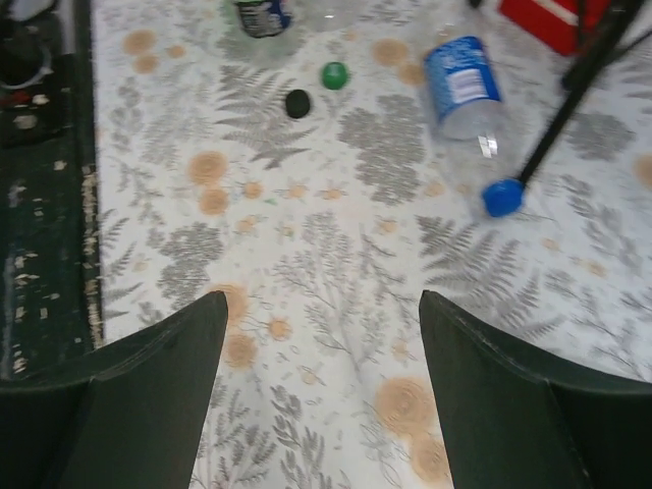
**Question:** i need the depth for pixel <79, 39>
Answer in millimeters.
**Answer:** About 493 mm from the camera.

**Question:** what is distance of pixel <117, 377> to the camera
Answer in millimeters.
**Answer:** 74 mm, roughly.

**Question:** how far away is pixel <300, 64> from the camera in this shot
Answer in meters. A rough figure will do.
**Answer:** About 0.45 m from the camera.

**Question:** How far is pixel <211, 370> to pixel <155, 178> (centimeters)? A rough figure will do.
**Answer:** 33 cm or so.

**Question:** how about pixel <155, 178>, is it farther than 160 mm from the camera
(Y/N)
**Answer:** Y.

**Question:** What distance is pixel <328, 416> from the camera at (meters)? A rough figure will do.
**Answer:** 0.31 m, roughly.

